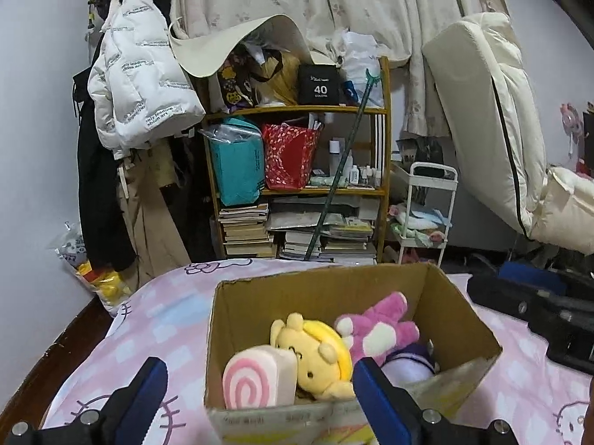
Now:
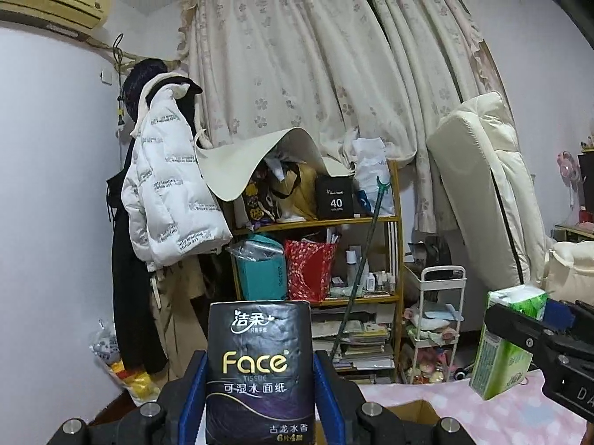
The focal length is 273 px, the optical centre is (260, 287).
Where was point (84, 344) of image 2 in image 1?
[49, 249]
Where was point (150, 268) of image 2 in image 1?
[117, 156]
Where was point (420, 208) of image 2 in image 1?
[411, 110]
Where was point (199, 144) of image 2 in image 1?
[174, 34]
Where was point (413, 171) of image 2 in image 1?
[405, 74]
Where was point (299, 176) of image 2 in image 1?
[281, 63]
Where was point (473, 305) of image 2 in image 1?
[462, 219]
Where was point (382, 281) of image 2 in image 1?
[367, 175]
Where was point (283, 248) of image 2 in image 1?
[261, 132]
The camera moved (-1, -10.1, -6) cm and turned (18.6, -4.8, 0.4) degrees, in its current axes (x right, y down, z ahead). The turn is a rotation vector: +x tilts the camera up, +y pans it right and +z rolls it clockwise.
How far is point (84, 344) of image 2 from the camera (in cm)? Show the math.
Match in image 1: (49, 249)
Lens distortion: too large to triangulate
Depth by eye ≈ 95.9 cm
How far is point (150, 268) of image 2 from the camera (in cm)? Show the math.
Match in image 1: (117, 156)
Lens distortion: too large to triangulate
Depth by eye ≈ 95.8 cm
